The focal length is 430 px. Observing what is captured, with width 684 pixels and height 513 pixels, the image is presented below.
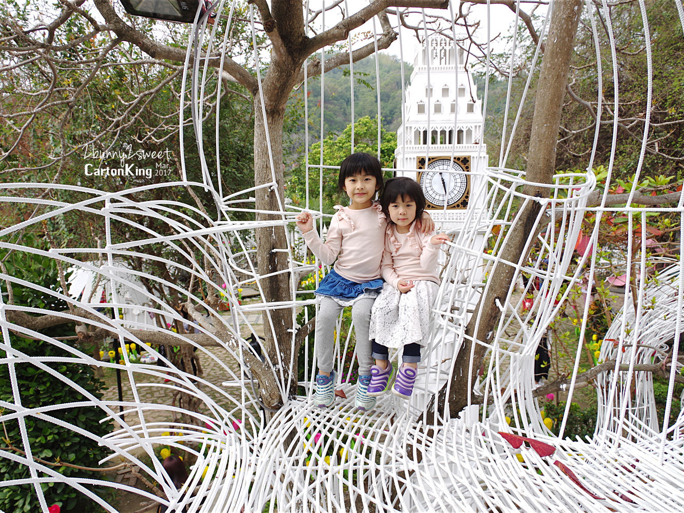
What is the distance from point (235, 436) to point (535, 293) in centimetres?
139

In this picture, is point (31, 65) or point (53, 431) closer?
point (53, 431)

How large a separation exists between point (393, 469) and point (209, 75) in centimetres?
316

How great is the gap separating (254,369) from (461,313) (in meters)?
0.86

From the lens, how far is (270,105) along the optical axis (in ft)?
6.13

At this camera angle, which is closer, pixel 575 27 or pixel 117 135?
pixel 575 27

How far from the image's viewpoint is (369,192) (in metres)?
1.70

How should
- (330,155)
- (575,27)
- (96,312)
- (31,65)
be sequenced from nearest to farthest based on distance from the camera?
(96,312), (575,27), (31,65), (330,155)

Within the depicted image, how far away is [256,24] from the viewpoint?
3749 mm

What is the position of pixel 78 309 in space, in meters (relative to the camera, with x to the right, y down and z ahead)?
(-1.44, 0.29, 2.30)

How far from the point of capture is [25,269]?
2.77m

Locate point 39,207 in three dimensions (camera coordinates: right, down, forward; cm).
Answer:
(-228, -37, 316)

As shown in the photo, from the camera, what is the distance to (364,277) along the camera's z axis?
169 centimetres

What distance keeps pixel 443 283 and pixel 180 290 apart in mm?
815

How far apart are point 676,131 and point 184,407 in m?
5.99

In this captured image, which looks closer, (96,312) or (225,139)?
(96,312)

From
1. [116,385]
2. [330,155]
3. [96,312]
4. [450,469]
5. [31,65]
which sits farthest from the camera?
[330,155]

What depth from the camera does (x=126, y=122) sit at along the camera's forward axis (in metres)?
3.36

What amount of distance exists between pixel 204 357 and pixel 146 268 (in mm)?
2396

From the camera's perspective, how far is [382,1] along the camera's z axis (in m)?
1.61

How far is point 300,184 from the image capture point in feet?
21.0

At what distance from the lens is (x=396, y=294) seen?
158cm

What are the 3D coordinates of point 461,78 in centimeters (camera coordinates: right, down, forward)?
(215, -321, 786)
